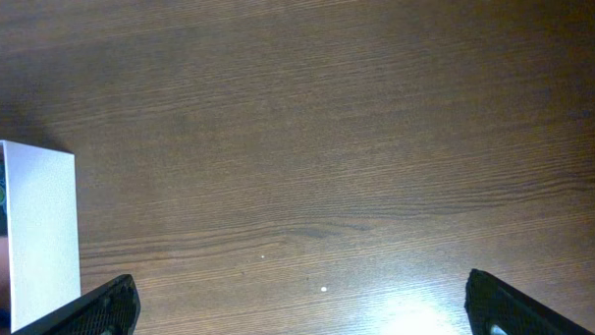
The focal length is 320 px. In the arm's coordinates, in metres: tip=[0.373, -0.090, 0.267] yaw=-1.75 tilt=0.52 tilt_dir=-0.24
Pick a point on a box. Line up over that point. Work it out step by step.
Box: pixel (43, 255)
Going straight down, the gripper lands at: (284, 227)
Offset right in the picture ≈ -0.233 m
Offset up in the picture ≈ -0.026 m
Picture right, in the arm's axes = (cos(yaw), sin(yaw)) = (cos(-1.75), sin(-1.75)) = (-0.178, -0.984)
Picture up, in the arm's axes = (-sin(yaw), cos(yaw)) = (0.984, -0.178)
Move = offset right * picture right + offset up * picture up = -0.233 * (-0.178, -0.984) + (-0.026) * (0.984, -0.178) = (0.016, 0.234) m
Target = tip + move = (0.373, -0.090) + (0.016, 0.234) = (0.389, 0.144) m
Distance to move = sqrt(0.016^2 + 0.234^2) = 0.235 m
Lined up already (within 0.02 m)? 0.235 >= 0.02, so no
